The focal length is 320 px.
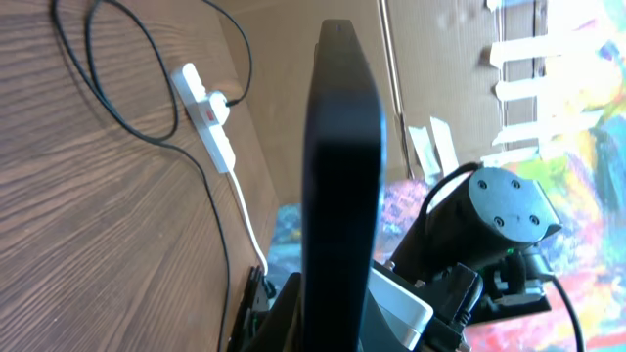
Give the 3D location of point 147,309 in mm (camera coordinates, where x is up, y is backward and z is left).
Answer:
(-144, -342, 181)

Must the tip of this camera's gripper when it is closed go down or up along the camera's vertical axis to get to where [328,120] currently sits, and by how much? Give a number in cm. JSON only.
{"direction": "up", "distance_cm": 4.2}

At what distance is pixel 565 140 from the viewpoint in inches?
39.37

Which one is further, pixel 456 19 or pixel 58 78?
pixel 456 19

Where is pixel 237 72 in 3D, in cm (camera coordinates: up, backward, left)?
(30.1, -92.0, 22.2)

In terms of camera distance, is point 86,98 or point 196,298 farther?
point 196,298

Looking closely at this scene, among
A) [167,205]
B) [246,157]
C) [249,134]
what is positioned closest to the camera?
[167,205]

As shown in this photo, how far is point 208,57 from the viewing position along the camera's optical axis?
721mm

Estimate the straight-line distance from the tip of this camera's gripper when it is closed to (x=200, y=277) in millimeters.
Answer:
421

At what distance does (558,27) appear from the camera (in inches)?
34.28

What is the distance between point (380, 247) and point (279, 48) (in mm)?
759

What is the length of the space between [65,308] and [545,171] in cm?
125.4

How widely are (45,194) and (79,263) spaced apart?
66mm

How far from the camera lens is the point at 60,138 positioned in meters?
0.283

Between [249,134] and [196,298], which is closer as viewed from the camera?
[196,298]

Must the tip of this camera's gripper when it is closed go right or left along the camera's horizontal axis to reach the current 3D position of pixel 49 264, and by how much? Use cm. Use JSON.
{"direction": "left", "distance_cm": 20.8}

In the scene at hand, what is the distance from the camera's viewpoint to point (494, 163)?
103.2 cm

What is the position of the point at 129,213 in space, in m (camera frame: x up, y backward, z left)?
(-0.041, -0.350, 0.204)

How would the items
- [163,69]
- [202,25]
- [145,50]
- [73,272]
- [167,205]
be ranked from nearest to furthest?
[73,272]
[167,205]
[145,50]
[163,69]
[202,25]

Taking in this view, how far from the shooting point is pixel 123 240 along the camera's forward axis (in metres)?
0.333

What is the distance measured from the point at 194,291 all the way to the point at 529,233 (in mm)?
406

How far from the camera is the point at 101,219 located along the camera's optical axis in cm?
30.8

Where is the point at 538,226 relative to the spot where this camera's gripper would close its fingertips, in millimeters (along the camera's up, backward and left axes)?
(1, -110, -147)

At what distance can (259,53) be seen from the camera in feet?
2.965

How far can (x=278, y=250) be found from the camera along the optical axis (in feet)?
3.857

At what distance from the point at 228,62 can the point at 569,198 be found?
1197mm

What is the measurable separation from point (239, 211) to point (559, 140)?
1.013 m
